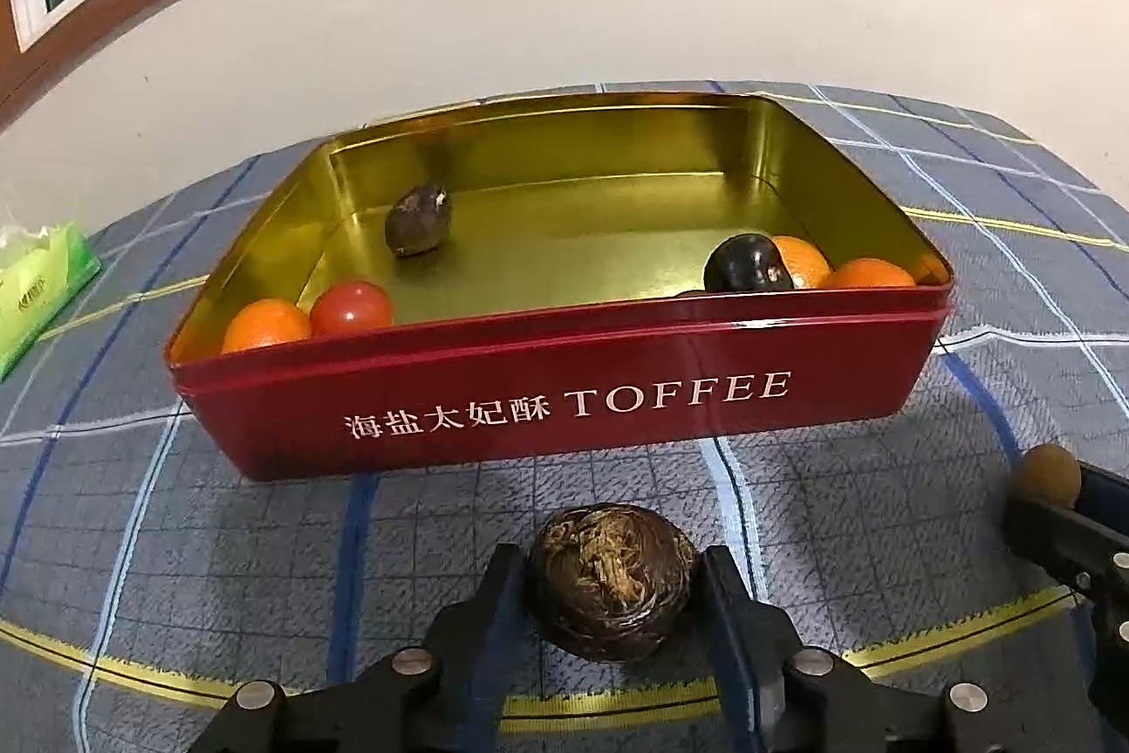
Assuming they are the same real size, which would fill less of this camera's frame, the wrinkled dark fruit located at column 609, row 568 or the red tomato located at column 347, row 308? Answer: The red tomato
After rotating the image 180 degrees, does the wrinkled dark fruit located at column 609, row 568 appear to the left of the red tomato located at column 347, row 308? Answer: Yes
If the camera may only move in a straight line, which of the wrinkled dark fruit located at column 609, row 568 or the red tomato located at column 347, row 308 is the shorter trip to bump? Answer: The wrinkled dark fruit
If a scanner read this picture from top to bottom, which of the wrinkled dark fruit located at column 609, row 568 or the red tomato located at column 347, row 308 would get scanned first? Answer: The red tomato
